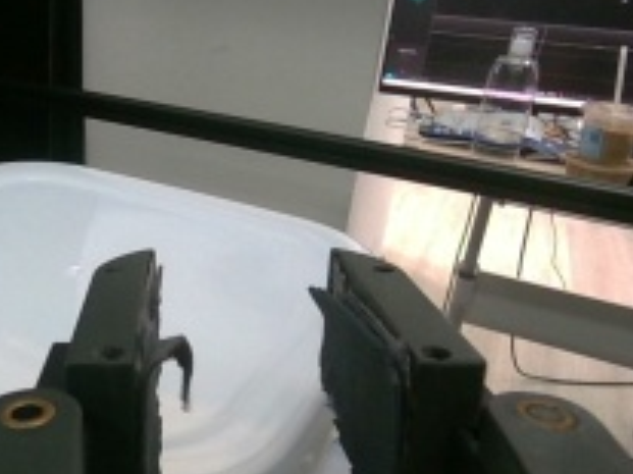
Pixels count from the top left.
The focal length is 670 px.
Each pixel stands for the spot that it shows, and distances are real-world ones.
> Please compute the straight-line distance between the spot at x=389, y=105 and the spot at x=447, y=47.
Approximately 0.5 feet.
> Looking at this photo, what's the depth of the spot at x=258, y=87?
Approximately 5.1 feet.
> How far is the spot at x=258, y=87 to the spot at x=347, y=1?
Approximately 0.9 feet.
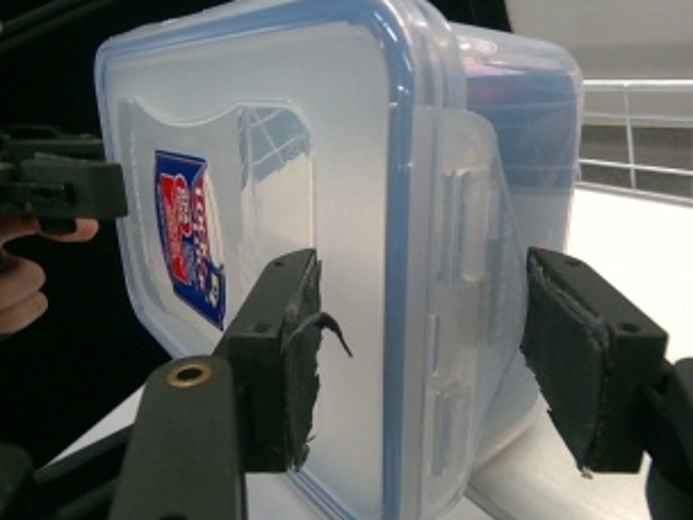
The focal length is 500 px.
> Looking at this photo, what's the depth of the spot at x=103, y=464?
Approximately 0.2 feet.
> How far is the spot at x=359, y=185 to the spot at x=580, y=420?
Approximately 0.2 feet.
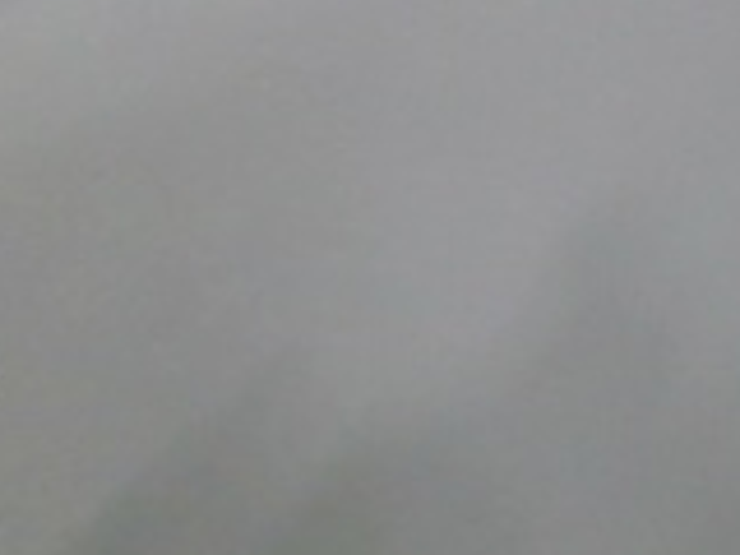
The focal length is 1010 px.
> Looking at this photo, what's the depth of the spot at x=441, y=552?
Approximately 0.4 feet.
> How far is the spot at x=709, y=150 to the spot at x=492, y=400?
Approximately 0.2 feet.
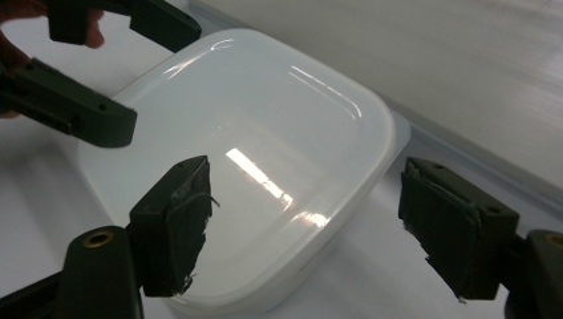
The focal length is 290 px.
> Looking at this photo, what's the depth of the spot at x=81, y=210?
Approximately 0.6 feet.
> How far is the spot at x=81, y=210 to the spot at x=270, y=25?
Approximately 0.7 feet.
